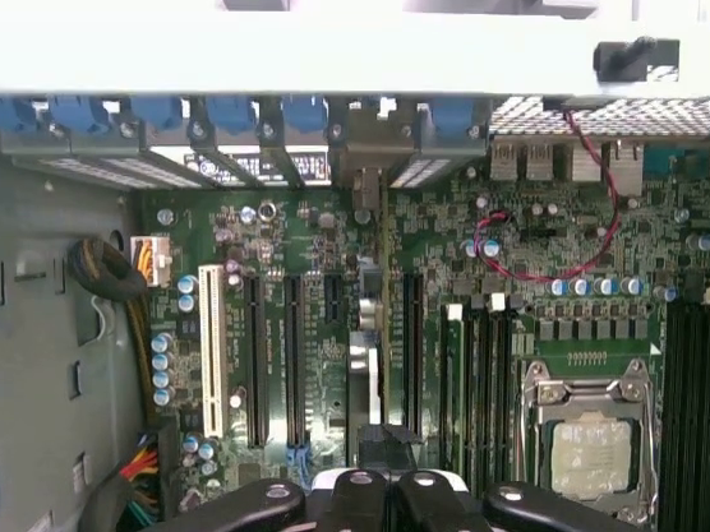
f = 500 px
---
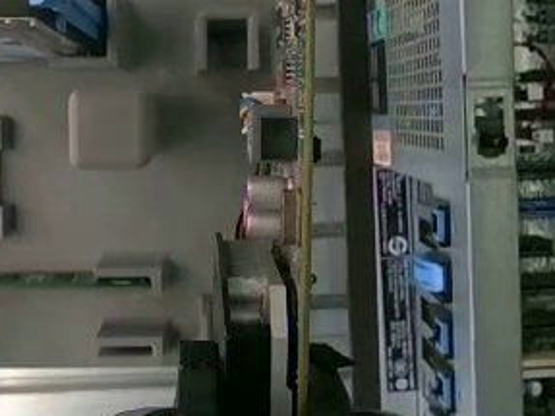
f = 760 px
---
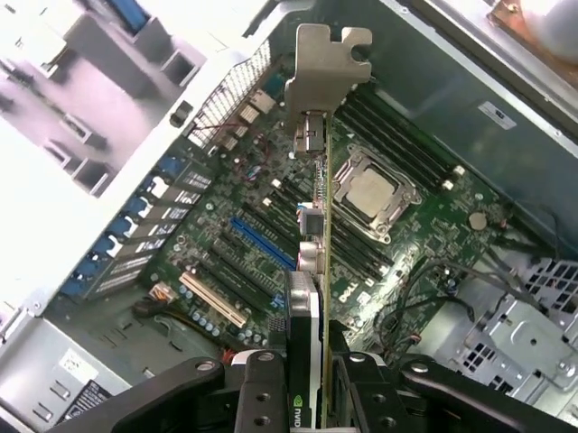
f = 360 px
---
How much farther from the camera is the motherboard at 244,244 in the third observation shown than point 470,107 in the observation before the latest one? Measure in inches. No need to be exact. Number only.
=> 6
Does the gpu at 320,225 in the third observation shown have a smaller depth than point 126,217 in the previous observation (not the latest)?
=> yes
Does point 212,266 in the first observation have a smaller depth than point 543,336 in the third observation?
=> yes
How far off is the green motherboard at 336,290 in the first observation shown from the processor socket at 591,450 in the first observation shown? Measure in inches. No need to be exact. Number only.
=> 6
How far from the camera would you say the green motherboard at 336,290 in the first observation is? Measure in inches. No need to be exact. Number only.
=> 10
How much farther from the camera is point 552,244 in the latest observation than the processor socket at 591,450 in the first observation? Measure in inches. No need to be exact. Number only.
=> 5
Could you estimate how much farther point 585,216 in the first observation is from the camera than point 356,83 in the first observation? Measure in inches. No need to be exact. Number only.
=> 6
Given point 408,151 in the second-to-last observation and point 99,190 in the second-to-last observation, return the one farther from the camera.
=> point 99,190 in the second-to-last observation
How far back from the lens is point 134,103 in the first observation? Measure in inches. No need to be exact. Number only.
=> 5
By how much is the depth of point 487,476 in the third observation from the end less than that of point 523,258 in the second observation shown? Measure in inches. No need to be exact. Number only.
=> 6
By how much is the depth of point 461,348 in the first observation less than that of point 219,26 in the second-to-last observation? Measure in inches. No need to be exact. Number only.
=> 5
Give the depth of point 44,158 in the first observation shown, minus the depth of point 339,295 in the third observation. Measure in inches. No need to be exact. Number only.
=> -9
